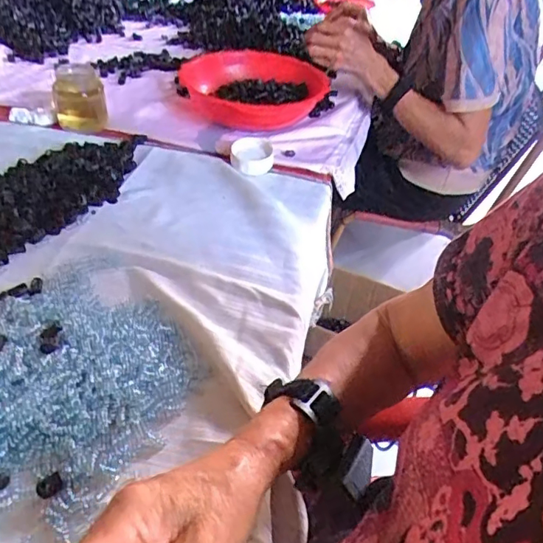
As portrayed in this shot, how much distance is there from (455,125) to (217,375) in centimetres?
69.7

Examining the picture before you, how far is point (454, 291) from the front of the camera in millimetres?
343

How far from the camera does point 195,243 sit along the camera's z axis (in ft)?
2.050

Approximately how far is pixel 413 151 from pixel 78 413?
0.831 metres

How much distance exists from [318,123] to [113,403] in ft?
2.126

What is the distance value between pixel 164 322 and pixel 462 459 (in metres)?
0.335

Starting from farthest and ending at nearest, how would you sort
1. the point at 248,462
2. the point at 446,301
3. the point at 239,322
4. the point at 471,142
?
the point at 471,142, the point at 239,322, the point at 446,301, the point at 248,462

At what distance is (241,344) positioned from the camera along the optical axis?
0.507m

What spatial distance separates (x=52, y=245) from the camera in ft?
1.951

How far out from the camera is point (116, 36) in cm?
114.1

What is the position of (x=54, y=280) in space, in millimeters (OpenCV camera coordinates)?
(-225, 10, 538)

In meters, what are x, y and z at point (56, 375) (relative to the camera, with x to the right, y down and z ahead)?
(-0.178, 0.086, 0.430)

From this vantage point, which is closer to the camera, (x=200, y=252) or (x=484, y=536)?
(x=484, y=536)

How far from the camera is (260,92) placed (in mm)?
924

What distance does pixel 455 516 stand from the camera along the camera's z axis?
238 mm

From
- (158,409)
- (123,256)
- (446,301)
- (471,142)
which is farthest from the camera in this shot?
(471,142)

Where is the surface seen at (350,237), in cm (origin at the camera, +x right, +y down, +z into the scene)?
(23.0, -9.7, 150.6)

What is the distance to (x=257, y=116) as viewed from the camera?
2.653 feet

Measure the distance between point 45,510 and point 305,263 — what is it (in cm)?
38.1

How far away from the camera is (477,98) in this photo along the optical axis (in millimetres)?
884

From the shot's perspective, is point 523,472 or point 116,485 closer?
point 523,472

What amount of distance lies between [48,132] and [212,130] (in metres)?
0.251
